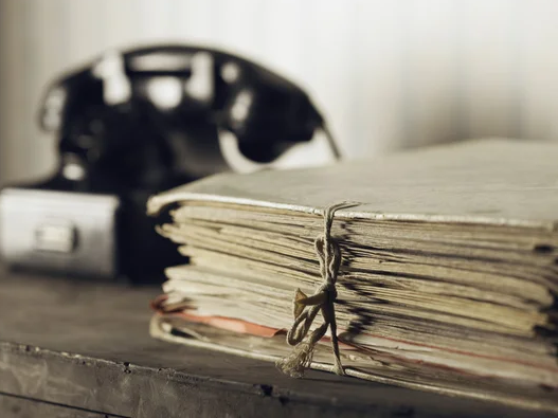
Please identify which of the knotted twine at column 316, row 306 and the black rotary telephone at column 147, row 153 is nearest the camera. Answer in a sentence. It's the knotted twine.
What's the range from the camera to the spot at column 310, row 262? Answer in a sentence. That's 70.5 centimetres.
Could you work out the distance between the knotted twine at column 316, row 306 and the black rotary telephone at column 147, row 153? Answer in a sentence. My estimate is 34.1 centimetres.
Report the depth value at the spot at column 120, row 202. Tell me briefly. 89.6 centimetres.
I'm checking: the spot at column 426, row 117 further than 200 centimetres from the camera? no
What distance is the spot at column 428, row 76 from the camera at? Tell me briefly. Depth: 101.2 centimetres.
